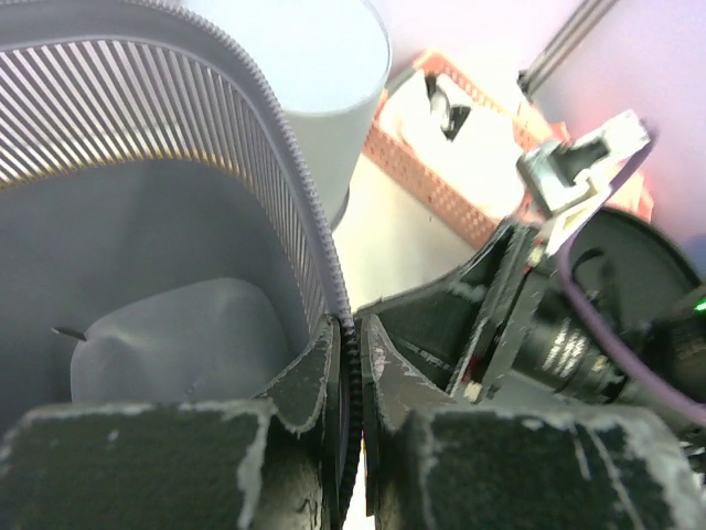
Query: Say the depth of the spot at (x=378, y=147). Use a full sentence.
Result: The spot at (x=378, y=147) appears at a camera distance of 66.6 cm.
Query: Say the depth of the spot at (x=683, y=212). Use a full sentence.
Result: The spot at (x=683, y=212) appears at a camera distance of 72.1 cm.
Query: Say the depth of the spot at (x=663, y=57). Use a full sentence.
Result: The spot at (x=663, y=57) appears at a camera distance of 68.6 cm.
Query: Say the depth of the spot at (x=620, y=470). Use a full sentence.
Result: The spot at (x=620, y=470) appears at a camera distance of 3.1 cm.
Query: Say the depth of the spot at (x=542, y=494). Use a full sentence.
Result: The spot at (x=542, y=494) appears at a camera distance of 3.0 cm.
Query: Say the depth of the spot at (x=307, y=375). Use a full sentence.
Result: The spot at (x=307, y=375) appears at a camera distance of 9.0 cm.
